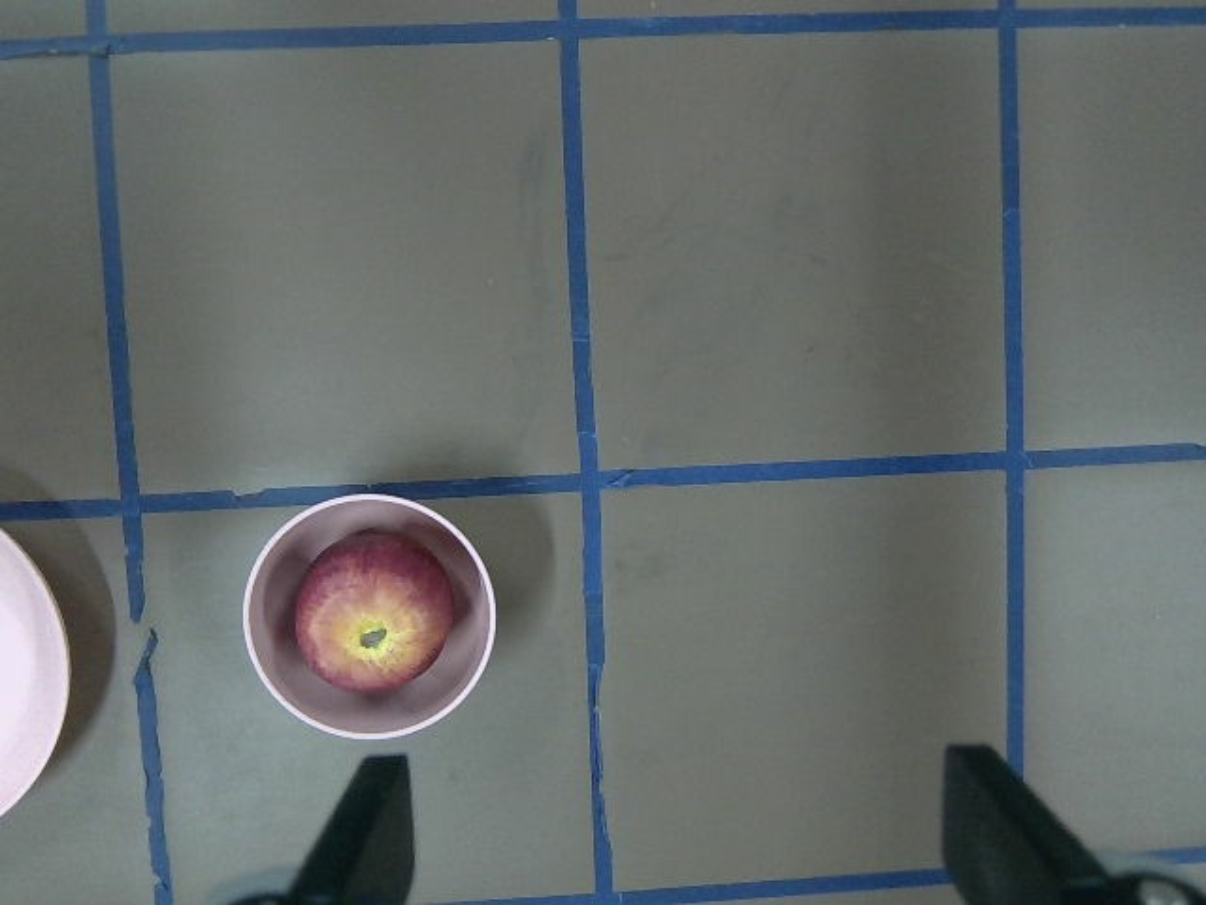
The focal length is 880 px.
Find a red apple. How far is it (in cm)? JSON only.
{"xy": [374, 598], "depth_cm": 41.2}
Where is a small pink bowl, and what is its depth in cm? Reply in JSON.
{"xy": [349, 715], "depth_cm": 43.3}
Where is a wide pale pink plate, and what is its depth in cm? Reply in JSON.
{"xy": [34, 668], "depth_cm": 46.2}
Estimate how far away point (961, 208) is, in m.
0.476
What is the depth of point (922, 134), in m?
0.472
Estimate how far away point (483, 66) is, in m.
0.459
